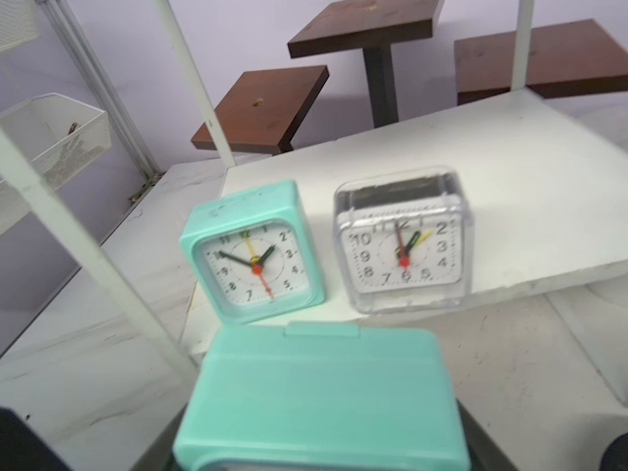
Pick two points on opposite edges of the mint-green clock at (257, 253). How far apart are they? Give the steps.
Actual span ≈ 5.9 cm
Opposite edges: (193, 272), (310, 238)
Apparent span = √((310 − 193)² + (272 − 238)²) = 122 px
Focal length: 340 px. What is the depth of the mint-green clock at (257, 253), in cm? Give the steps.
Distance from the camera = focal length × actual span / apparent span = 340 × 5.9 / 122 = 16.4 cm
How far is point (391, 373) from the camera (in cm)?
7.7
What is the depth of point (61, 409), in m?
0.386
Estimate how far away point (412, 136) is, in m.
0.302
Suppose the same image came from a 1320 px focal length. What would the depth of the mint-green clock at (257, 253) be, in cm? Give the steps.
Distance from the camera = focal length × actual span / apparent span = 1320 × 5.9 / 122 = 63.8 cm
